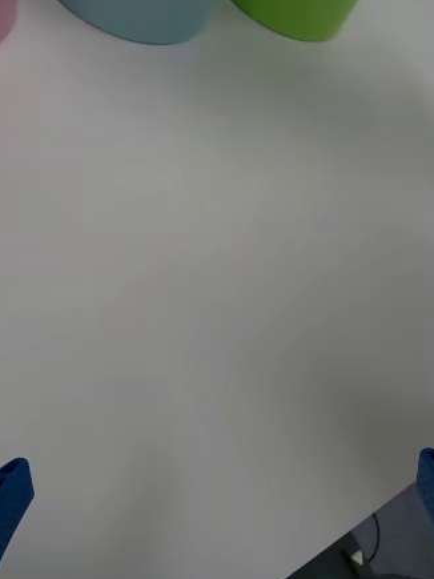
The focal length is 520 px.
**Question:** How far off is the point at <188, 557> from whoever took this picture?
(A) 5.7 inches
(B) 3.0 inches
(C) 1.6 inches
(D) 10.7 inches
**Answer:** (D)

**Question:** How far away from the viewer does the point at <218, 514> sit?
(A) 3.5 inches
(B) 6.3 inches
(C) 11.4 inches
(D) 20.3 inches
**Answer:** (C)

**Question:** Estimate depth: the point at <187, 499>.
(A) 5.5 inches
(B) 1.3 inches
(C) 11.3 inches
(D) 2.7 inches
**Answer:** (C)

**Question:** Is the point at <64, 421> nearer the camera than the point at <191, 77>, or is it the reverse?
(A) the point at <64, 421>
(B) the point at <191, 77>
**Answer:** (A)

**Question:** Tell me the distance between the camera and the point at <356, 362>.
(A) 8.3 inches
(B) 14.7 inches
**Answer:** (B)

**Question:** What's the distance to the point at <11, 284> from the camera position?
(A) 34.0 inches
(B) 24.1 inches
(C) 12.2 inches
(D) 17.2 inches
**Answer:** (C)

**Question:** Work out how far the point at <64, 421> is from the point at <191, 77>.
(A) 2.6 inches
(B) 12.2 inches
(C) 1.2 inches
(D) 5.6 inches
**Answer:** (B)

